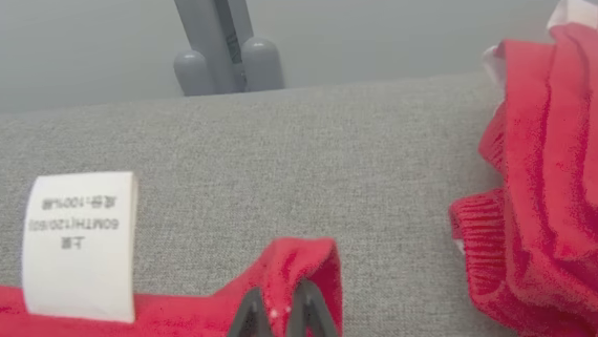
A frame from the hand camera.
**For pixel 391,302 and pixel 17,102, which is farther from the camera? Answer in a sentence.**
It's pixel 17,102.

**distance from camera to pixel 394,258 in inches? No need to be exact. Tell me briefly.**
Looks like 7 inches.

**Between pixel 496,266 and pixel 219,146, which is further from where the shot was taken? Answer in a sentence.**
Pixel 219,146 sits farther back.

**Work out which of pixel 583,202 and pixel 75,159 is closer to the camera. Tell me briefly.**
Pixel 583,202, by the look of it.

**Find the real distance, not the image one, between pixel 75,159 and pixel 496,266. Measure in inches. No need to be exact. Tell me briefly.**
Estimated: 8 inches.

